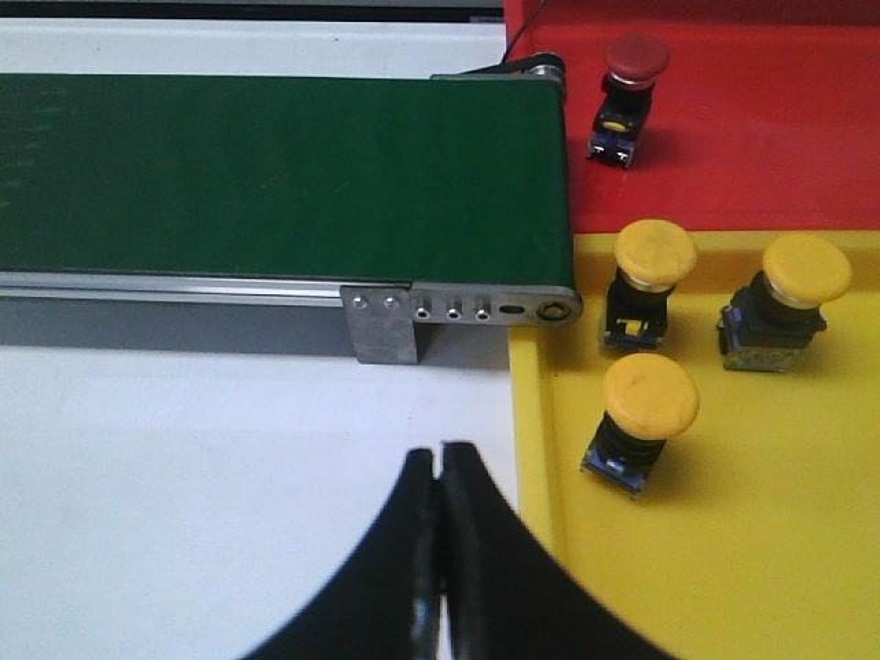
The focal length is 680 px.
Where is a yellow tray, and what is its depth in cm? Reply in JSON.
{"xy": [744, 556], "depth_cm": 30.8}
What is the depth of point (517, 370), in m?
0.33
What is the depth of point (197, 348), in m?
0.38
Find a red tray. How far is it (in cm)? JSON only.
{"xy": [762, 134], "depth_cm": 46.5}
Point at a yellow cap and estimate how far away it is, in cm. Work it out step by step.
Position in the image: (652, 398)
Opposite edges: (604, 396), (697, 396)
Apparent size = 697 − 604 = 93 px
True size ≈ 3.6 cm
Depth = focal length × true size / apparent size = 680 × 3.6 / 93 = 26.3 cm
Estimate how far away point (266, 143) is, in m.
0.37
